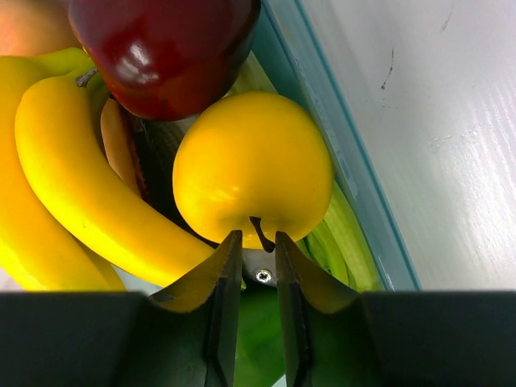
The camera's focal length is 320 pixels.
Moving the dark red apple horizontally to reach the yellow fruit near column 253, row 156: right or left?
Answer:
right
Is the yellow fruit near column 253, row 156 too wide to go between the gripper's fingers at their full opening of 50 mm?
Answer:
Yes.
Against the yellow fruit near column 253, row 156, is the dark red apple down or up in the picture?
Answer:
up
